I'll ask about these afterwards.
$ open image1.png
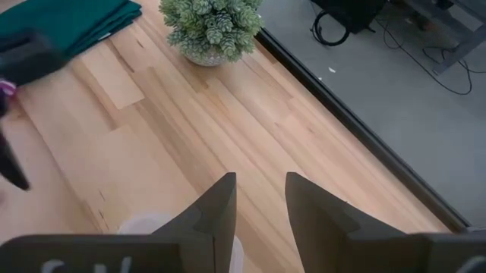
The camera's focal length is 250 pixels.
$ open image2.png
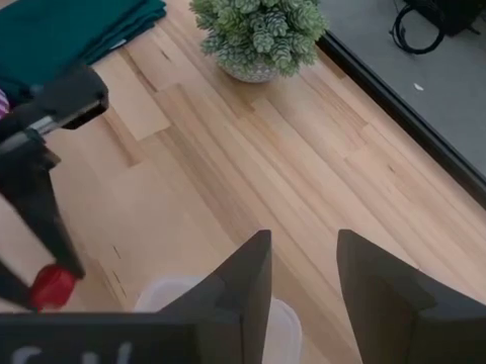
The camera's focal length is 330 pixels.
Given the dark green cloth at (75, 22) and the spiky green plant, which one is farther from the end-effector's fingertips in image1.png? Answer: dark green cloth
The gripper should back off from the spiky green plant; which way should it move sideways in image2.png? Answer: right
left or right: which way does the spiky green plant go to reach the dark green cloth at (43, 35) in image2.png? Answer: left
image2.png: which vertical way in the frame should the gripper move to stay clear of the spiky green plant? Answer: down
